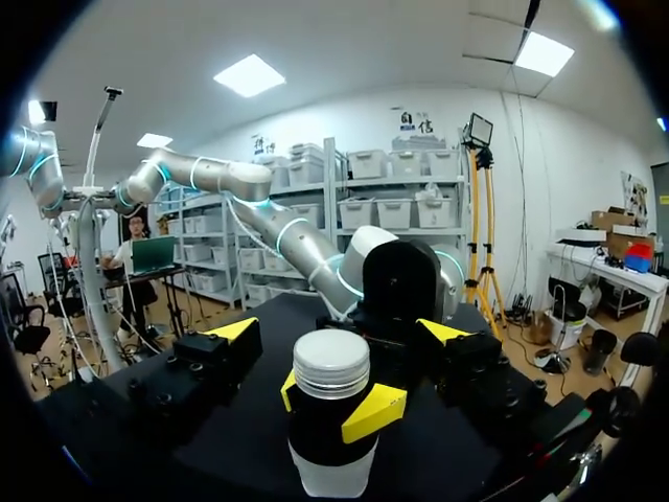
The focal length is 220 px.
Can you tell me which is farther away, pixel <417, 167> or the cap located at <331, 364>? It would be pixel <417, 167>.
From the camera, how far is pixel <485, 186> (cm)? Its depth is about 173.0 centimeters.
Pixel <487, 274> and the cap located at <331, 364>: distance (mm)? roughly 2061 millimeters
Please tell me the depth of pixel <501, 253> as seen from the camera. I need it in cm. It's 181.6 centimeters away.
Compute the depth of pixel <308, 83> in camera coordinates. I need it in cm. About 198.8 centimeters from the camera.
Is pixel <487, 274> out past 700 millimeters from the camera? Yes
